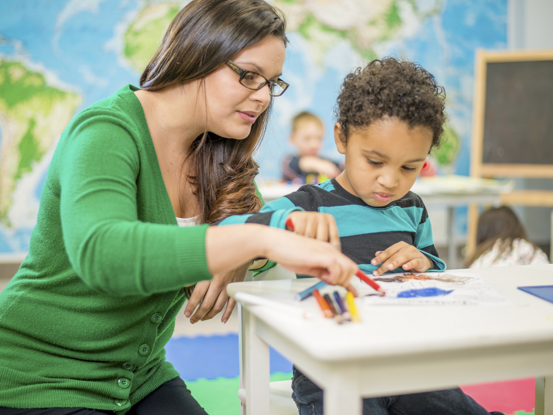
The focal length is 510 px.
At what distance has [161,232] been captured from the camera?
28.0 inches

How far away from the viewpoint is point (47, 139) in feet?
11.8

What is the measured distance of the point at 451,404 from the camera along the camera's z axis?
1.01 m

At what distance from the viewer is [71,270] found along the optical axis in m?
0.93

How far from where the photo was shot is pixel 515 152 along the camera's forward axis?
13.1ft

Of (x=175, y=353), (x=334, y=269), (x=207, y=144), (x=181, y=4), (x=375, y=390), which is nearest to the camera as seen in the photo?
(x=375, y=390)

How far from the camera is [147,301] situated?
99 cm

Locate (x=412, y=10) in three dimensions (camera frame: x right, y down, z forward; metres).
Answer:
(1.14, -1.65, 4.33)

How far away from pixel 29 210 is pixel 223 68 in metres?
3.08

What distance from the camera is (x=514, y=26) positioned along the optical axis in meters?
4.54

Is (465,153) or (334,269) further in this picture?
(465,153)

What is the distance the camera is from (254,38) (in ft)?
3.39

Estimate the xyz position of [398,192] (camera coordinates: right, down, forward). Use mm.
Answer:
(252, -31, 1067)

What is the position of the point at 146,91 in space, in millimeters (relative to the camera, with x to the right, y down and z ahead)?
(-280, -250, 1097)

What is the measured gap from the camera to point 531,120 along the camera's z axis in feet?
13.1

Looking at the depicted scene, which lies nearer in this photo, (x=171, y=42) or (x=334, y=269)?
(x=334, y=269)

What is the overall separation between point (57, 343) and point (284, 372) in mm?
1301

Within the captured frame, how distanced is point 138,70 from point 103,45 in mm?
295

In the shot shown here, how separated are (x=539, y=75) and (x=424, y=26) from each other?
100 centimetres

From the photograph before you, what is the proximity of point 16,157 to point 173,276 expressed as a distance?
3334mm

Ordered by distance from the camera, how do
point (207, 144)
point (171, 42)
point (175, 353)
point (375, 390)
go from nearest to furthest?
point (375, 390)
point (171, 42)
point (207, 144)
point (175, 353)

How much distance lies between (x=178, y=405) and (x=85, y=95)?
3125mm

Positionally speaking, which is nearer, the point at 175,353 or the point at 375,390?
the point at 375,390
